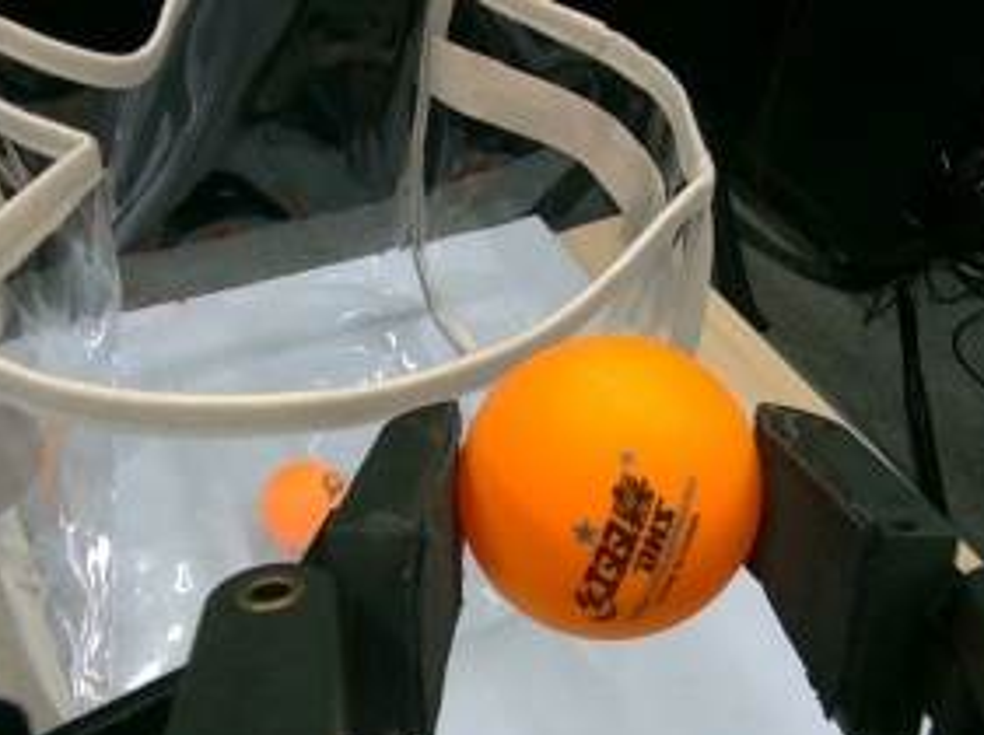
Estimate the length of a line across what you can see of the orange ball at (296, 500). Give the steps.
Physical span ≈ 3.8 cm
Edge pixels: (272, 533), (325, 463)
Span in the image = √((325 − 272)² + (533 − 463)²) = 88 px
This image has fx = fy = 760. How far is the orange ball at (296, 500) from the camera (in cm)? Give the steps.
Depth = focal length × physical span / span in the image = 760 × 3.8 / 88 = 32.8 cm
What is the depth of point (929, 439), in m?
1.34
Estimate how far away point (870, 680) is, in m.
0.07
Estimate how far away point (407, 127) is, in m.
0.36
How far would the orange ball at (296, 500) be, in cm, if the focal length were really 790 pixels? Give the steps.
Depth = focal length × physical span / span in the image = 790 × 3.8 / 88 = 34.1 cm
